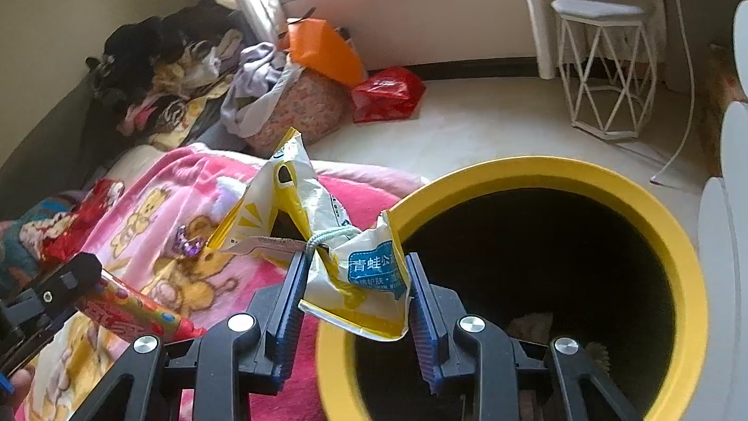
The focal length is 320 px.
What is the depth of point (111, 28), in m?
1.73
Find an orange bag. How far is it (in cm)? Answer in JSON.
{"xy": [325, 52], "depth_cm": 145.7}
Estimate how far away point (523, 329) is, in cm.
31.6
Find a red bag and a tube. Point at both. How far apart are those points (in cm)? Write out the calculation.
Red bag: at (385, 94), depth ~ 145.8 cm
Tube: at (138, 316), depth ~ 13.6 cm
Offset across the image ~ 54.1 cm
Depth offset = 145.8 - 13.6 = 132.2 cm
Total distance = sqrt(offset across the image**2 + depth offset**2) = sqrt(54.1**2 + 132.2**2) = 142.8 cm
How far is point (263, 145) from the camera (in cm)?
159.6
